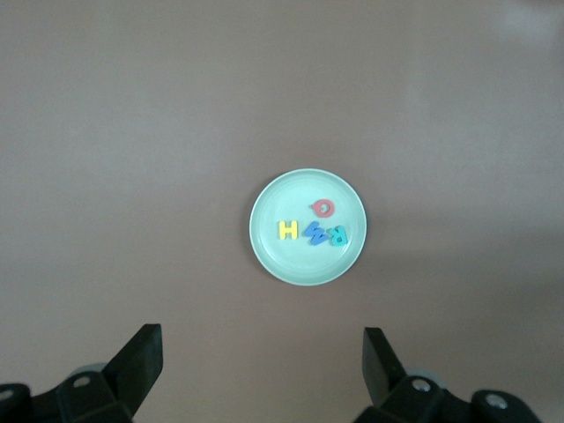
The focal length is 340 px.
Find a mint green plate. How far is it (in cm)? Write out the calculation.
Location: (298, 262)
Endpoints: (249, 226), (366, 226)
Size in the image = 366 - 249 = 117 px
Real size ≈ 19.9 cm
Distance from the camera = focal length * real size / size in the image = 340 * 19.9 / 117 = 57.8 cm
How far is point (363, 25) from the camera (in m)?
0.577
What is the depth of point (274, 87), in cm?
57.8
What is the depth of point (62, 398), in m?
0.098
